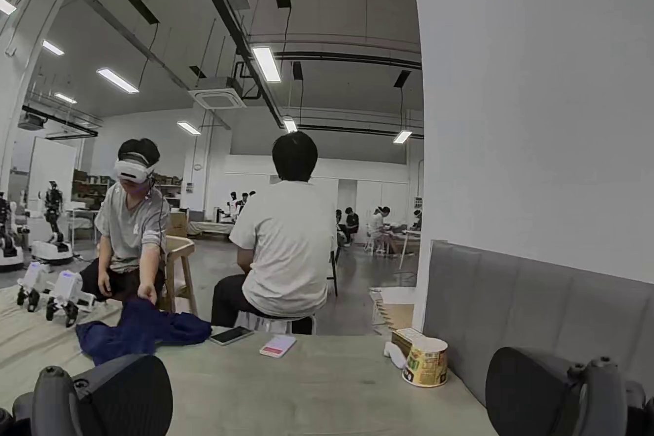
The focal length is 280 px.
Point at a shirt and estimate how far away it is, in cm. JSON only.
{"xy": [286, 222], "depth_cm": 114.6}
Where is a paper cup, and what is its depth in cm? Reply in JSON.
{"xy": [427, 371], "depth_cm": 64.2}
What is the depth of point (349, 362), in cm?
78.6
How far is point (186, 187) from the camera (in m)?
8.46
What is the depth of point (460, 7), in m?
0.91
